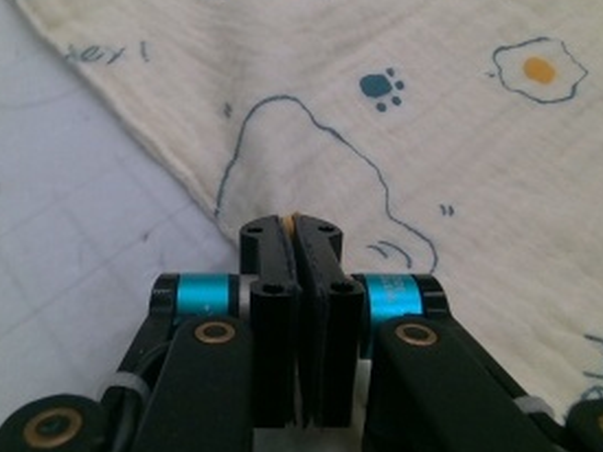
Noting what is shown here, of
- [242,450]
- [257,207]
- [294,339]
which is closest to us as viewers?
[242,450]

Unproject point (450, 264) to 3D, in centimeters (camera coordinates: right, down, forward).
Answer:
(3.7, 1.0, 12.5)

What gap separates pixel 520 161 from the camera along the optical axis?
0.475ft

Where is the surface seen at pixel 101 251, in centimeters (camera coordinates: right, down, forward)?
(-5.1, 0.6, 11.6)

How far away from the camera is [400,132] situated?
146 millimetres

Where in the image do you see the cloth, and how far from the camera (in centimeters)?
(454, 113), 15.2 centimeters

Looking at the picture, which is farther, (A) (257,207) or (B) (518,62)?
(B) (518,62)

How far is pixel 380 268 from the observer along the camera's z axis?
12.2cm

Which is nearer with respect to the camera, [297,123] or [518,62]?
[297,123]

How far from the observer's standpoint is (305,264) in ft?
0.286

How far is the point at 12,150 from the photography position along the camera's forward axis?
12.9 cm

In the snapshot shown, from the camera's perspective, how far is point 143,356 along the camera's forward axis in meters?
0.070

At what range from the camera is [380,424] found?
76 millimetres

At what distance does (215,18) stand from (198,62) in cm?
2.3

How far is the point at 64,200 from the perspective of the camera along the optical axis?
0.401ft

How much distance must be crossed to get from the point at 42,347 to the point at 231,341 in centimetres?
6.2

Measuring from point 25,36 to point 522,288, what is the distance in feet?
0.562

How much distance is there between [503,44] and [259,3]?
0.277 ft
